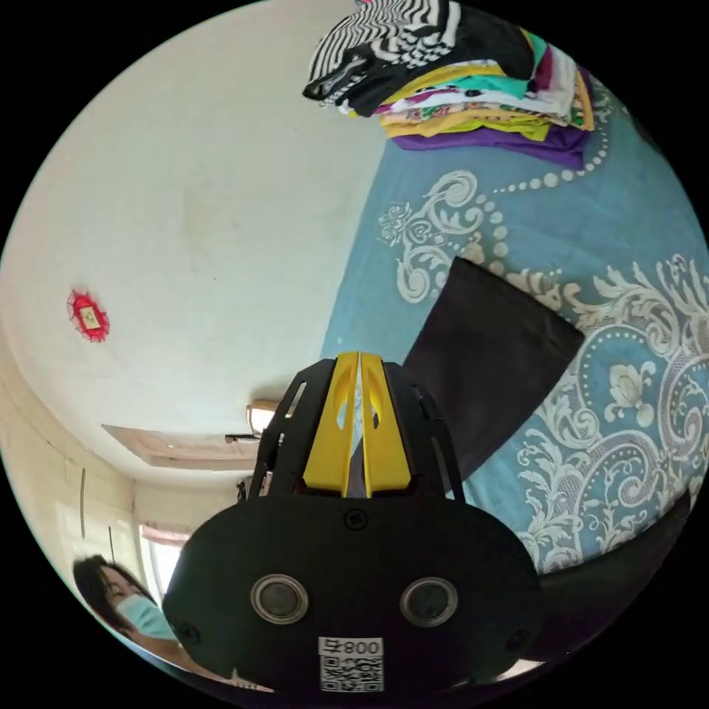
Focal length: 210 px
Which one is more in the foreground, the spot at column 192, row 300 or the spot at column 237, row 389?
The spot at column 192, row 300.
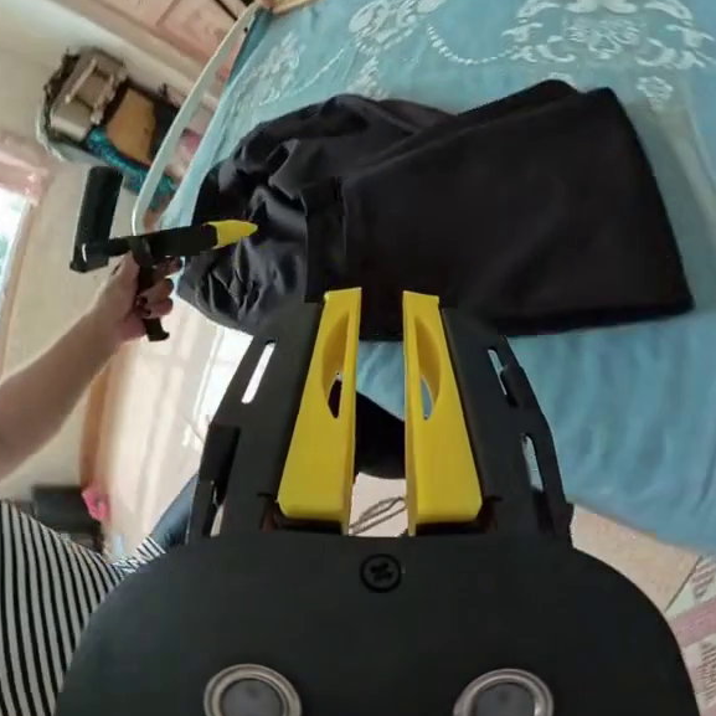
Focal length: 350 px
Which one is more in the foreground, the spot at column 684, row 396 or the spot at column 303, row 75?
The spot at column 684, row 396.
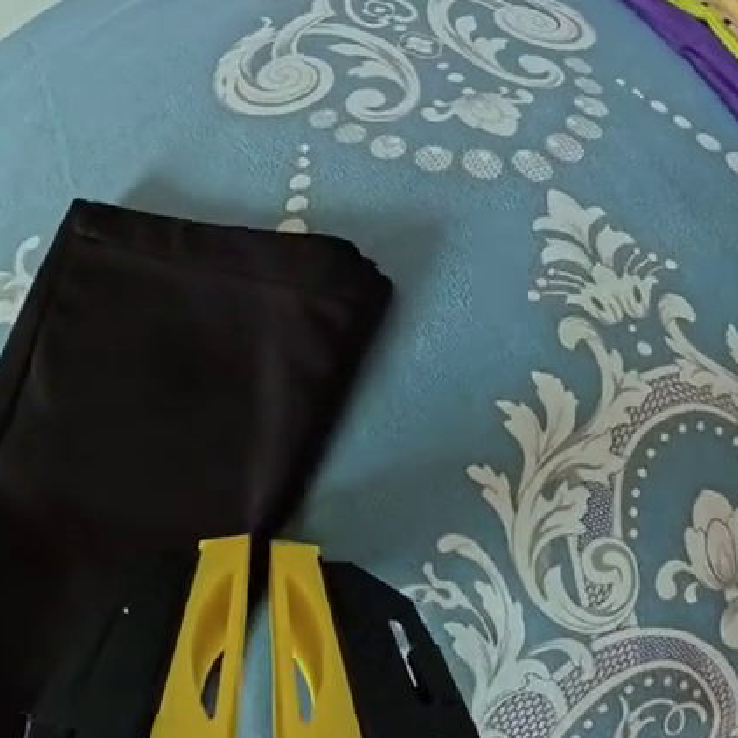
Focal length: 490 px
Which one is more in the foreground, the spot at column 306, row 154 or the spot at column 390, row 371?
The spot at column 390, row 371.
